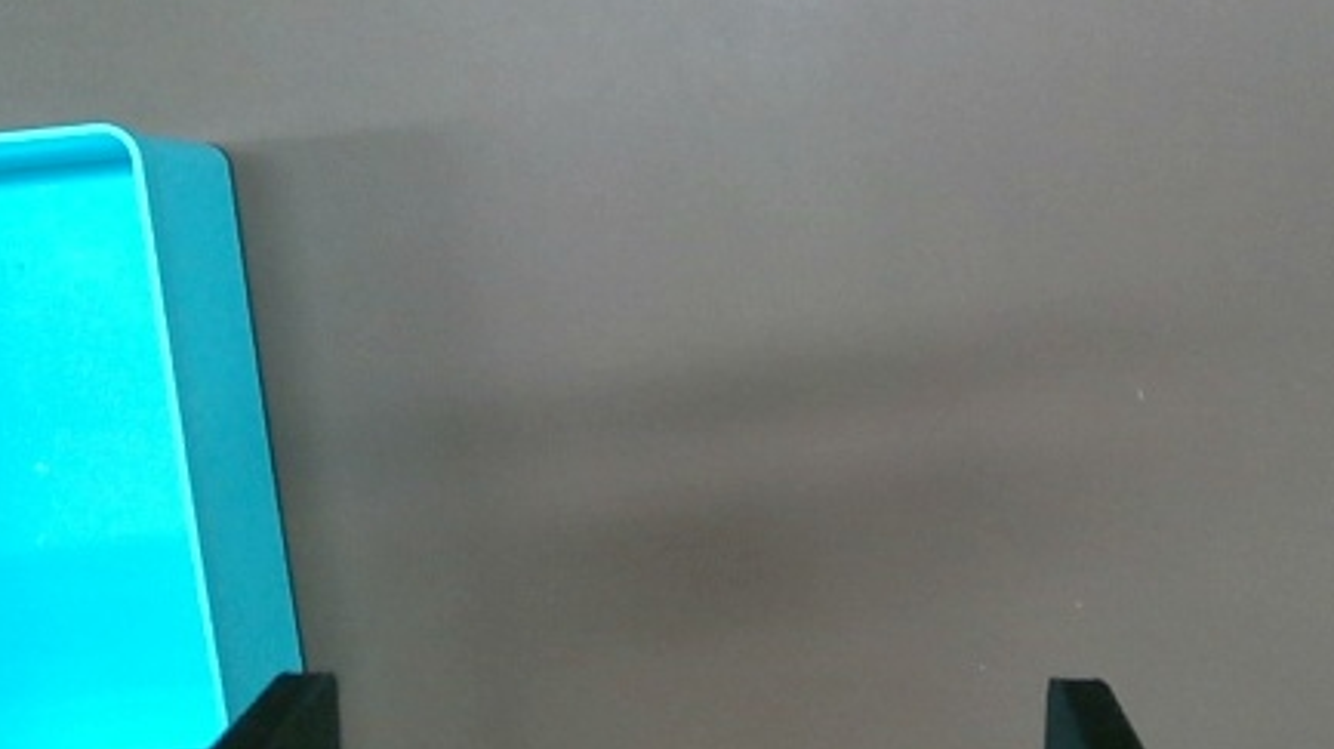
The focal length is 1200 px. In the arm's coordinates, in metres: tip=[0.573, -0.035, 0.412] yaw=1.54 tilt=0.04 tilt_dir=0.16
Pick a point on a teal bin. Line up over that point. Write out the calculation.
Teal bin: pixel (214, 423)
Spot straight below the gripper: (745, 274)
Offset right in the picture ≈ -0.215 m
Offset up in the picture ≈ -0.045 m
Picture right, in the arm's axes = (cos(yaw), sin(yaw)) = (cos(1.54), sin(1.54)) = (0.031, 1.000)
Picture up, in the arm's axes = (-sin(yaw), cos(yaw)) = (-1.000, 0.031)
Move = offset right * picture right + offset up * picture up = -0.215 * (0.031, 1.000) + (-0.045) * (-1.000, 0.031) = (0.038, -0.216) m
Target = tip + move = (0.573, -0.035) + (0.038, -0.216) = (0.611, -0.251) m
Length of the move = sqrt(0.038^2 + (-0.216)^2) = 0.219 m
Lined up to begin with (within 0.02 m)? 0.219 >= 0.02, so no
